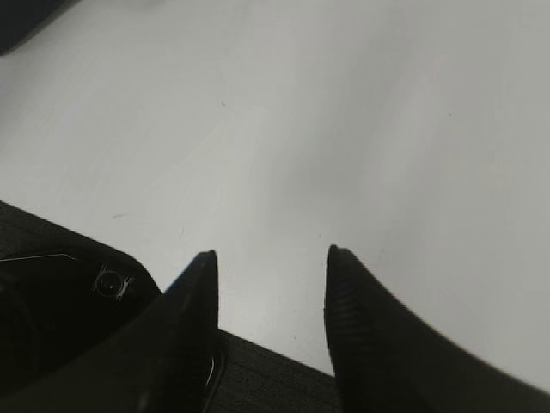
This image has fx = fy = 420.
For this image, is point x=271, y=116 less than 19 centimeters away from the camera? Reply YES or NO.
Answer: NO
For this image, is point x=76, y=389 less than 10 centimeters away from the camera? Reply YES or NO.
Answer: YES
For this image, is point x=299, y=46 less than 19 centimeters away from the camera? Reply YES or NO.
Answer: NO
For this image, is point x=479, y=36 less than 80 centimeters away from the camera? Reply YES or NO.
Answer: YES
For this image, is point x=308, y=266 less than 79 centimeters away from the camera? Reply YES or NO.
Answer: YES
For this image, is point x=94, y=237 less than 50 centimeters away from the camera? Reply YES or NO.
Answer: YES
